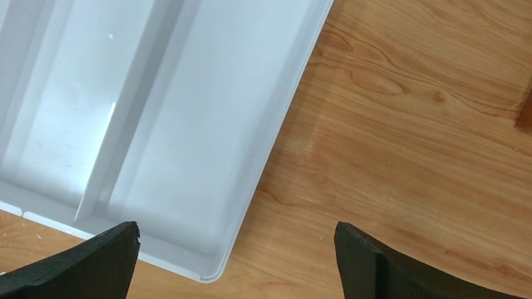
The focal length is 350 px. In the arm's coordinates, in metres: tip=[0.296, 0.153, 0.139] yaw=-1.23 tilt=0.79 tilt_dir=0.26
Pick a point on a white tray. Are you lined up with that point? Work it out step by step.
White tray: pixel (102, 100)
Spot straight below the gripper: (229, 197)
Offset right in the image ≈ -0.093 m
Offset up in the image ≈ 0.072 m
Image right, in the arm's axes = (cos(yaw), sin(yaw)) = (cos(-1.23), sin(-1.23)) = (0.334, -0.942)
Image up, in the arm's axes = (-sin(yaw), cos(yaw)) = (0.942, 0.334)
Move = offset right × image right + offset up × image up = -0.093 × (0.334, -0.942) + 0.072 × (0.942, 0.334) = (0.037, 0.112) m
Goal = tip + move = (0.296, 0.153) + (0.037, 0.112) = (0.333, 0.265) m
Length of the move = √(0.037² + 0.112²) = 0.118 m
Lined up (within 0.02 m)? 0.118 ≥ 0.02, so no
